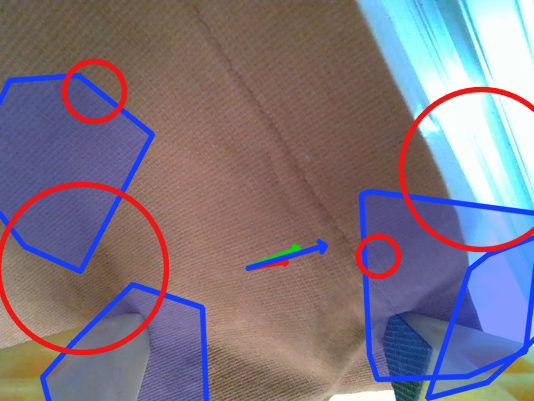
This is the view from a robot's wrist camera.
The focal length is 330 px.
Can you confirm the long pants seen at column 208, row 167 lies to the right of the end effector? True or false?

False

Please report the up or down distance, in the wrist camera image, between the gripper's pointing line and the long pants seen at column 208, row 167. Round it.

Up 5 cm

